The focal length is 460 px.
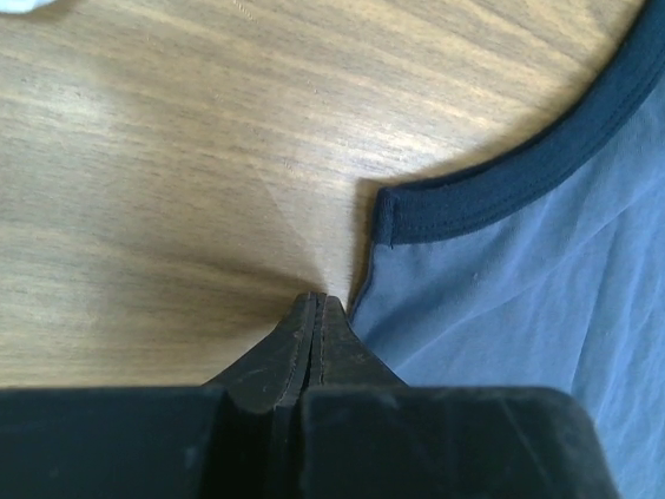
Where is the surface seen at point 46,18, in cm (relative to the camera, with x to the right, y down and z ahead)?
(-6.7, -5.4, 10.8)

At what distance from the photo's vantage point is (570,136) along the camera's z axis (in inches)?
6.11

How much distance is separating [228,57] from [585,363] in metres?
0.187

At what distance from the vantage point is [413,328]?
6.55 inches

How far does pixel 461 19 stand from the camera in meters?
0.138

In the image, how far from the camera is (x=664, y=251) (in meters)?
0.194

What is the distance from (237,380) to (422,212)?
9.2cm

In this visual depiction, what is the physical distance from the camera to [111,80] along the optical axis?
116 millimetres

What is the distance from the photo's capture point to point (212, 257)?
0.137m

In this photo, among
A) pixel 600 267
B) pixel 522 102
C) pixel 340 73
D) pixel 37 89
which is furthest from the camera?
pixel 600 267

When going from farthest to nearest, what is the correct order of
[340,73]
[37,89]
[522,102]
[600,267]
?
[600,267] → [522,102] → [340,73] → [37,89]

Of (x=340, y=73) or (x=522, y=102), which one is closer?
(x=340, y=73)

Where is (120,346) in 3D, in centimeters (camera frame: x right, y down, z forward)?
(-6.3, 2.9, 13.7)

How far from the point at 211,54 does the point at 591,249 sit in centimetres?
15.6

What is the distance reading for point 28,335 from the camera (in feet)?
0.419

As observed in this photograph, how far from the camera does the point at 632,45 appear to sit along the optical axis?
15.5 centimetres

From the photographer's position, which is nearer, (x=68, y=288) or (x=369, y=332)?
(x=68, y=288)

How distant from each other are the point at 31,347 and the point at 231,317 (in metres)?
0.056

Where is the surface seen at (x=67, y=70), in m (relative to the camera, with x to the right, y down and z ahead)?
(-0.065, -0.044, 0.112)

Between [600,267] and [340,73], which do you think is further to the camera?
[600,267]

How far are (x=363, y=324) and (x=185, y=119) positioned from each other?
0.087 m

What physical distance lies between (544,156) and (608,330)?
92mm

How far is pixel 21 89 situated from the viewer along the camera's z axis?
0.110 m
